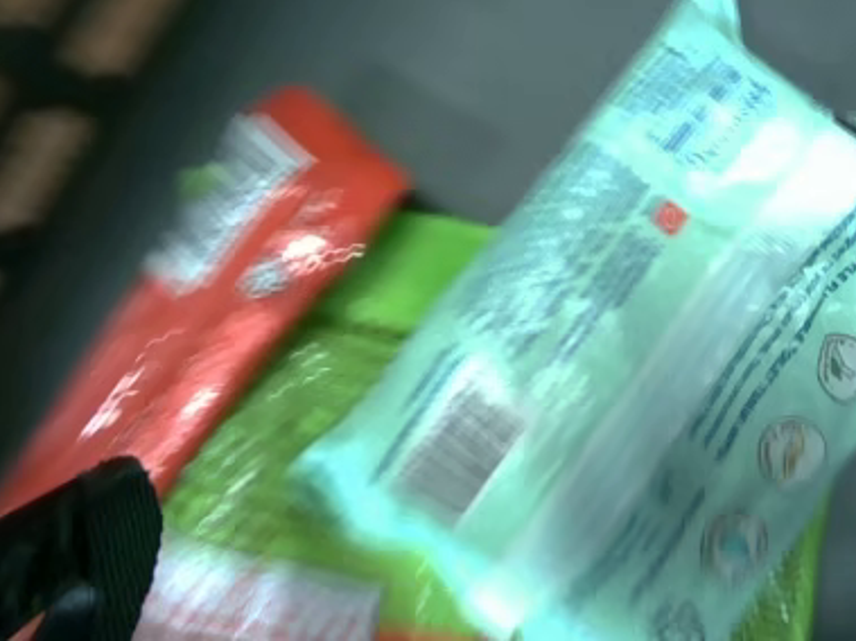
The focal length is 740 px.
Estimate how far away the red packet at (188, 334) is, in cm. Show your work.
Physical size: about 2.8 cm
Edges: (131, 292), (250, 379)
Size in pixels = sqrt((250 - 131)^2 + (379 - 292)^2) = 147 px
Distance = focal length * physical size / size in pixels = 740 * 2.8 / 147 = 14.1 cm
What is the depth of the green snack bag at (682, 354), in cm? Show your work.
Physical size: about 7.7 cm
Edges: (509, 222), (836, 471)
Size in pixels = sqrt((836 - 509)^2 + (471 - 222)^2) = 411 px
Distance = focal length * physical size / size in pixels = 740 * 7.7 / 411 = 13.9 cm
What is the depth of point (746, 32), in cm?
16.6
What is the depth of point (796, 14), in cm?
16.6
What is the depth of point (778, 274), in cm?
13.4
